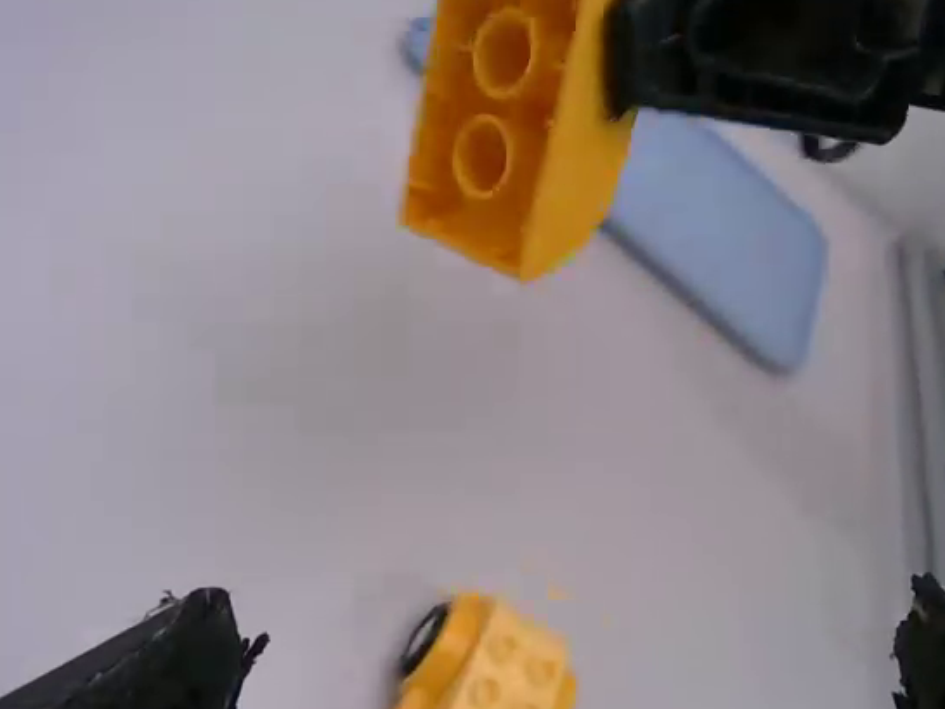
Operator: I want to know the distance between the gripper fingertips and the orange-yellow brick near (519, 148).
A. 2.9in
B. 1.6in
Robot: A
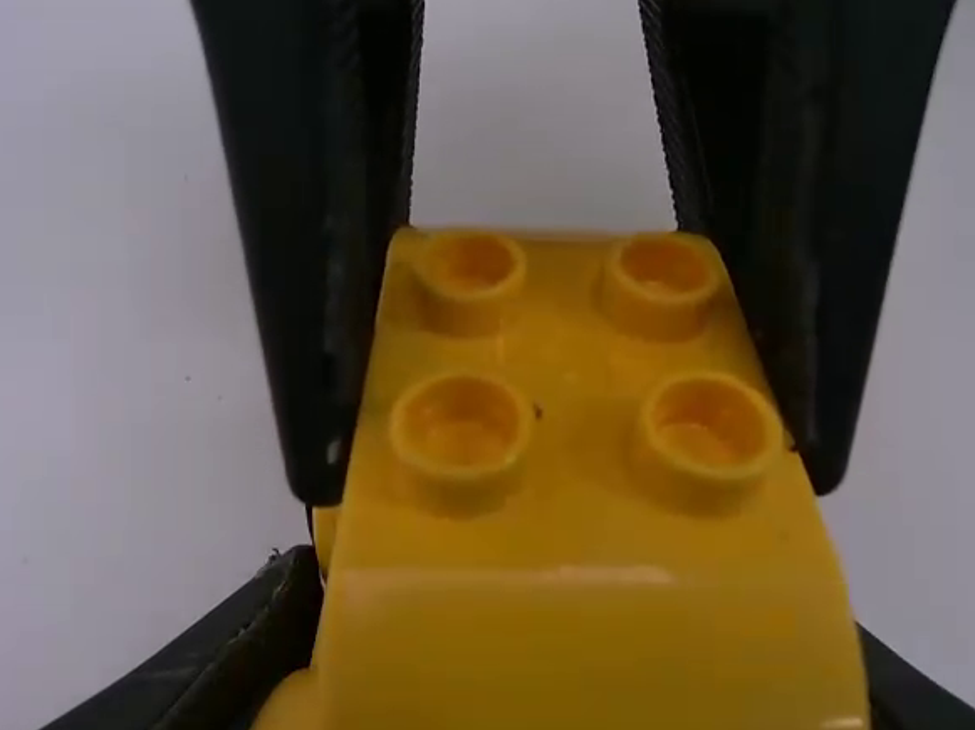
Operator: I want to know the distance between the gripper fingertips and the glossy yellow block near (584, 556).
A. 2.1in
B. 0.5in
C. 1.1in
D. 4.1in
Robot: A
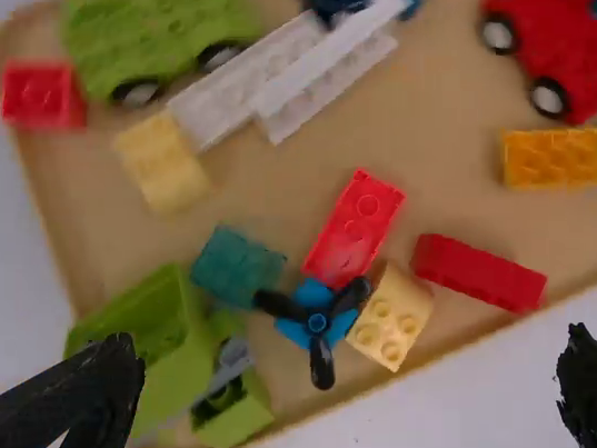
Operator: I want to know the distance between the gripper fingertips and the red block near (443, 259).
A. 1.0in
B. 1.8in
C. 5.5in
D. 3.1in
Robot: C
